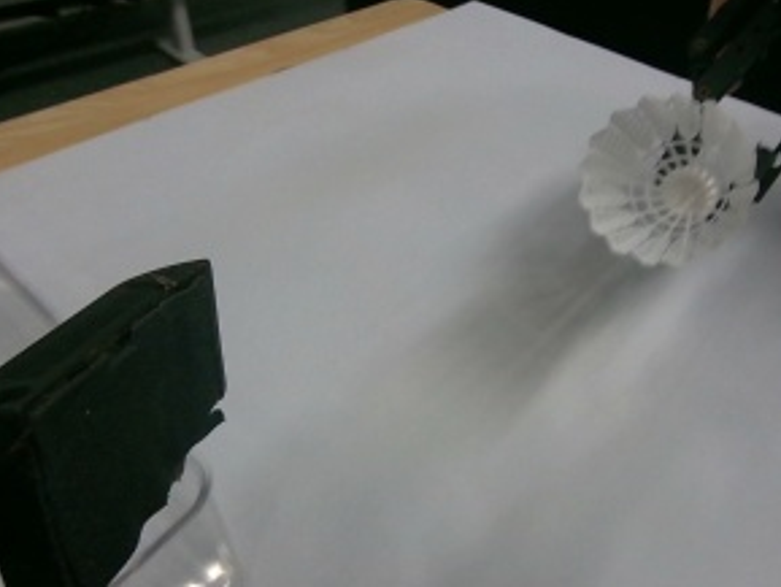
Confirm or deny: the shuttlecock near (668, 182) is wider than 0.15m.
No.
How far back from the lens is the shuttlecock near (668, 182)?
243mm.
